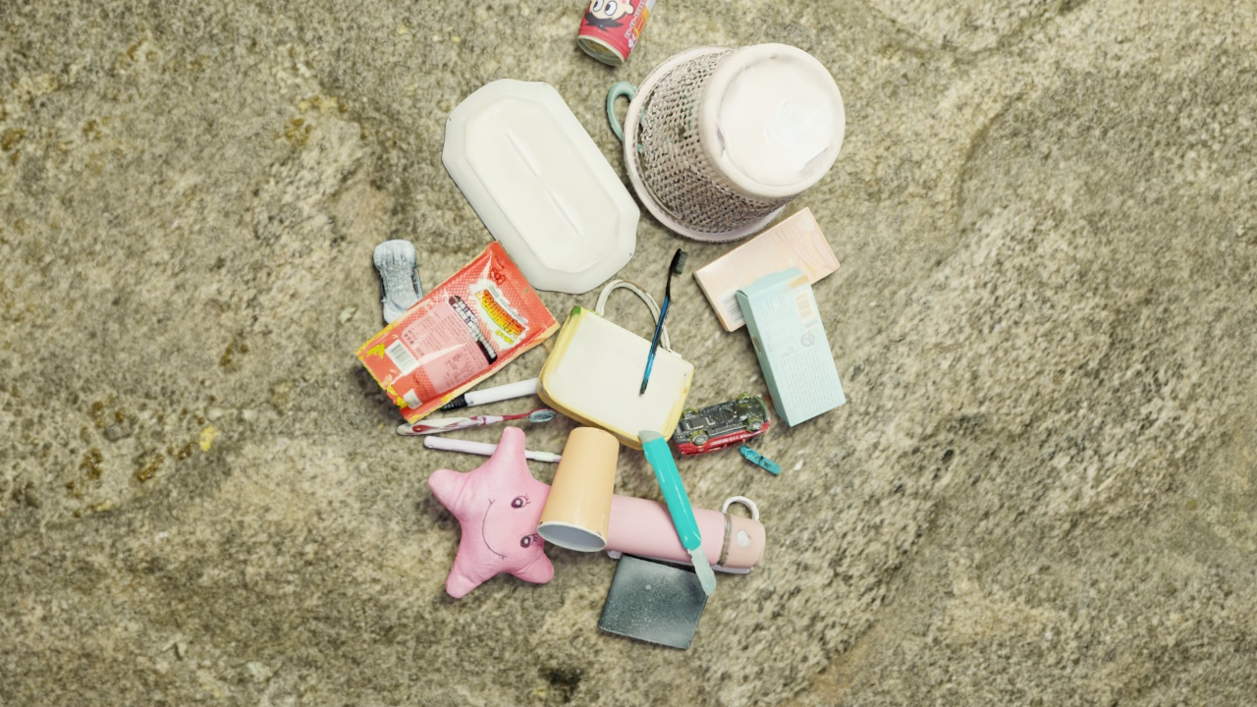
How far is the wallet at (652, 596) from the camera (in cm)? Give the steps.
Edges: (608, 591), (701, 613)
Actual size across the line of sight ≈ 11.5 cm
Size in pixels = √((701 - 608)² + (613 - 591)²) = 96 px
Focal length ≈ 900 px
Distance = focal length · actual size / size in pixels = 900 · 11.5 / 96 = 107.8 cm
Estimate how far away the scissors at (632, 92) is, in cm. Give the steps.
Edges: (706, 47), (619, 140)
Actual size across the line of sight ≈ 15.0 cm
Size in pixels = √((706 - 619)² + (140 - 47)²) = 127 px
Distance = focal length · actual size / size in pixels = 900 · 15.0 / 127 = 106.3 cm
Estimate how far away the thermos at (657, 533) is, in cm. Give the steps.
Edges: (608, 523), (764, 549)
Actual size across the line of sight ≈ 18.6 cm
Size in pixels = √((764 - 608)² + (549 - 523)²) = 158 px
Distance = focal length · actual size / size in pixels = 900 · 18.6 / 158 = 105.9 cm
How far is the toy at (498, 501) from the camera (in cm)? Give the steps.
Edges: (508, 425), (534, 583)
Actual size across the line of sight ≈ 18.3 cm
Size in pixels = √((534 - 508)² + (583 - 425)²) = 160 px
Distance = focal length · actual size / size in pixels = 900 · 18.3 / 160 = 102.9 cm
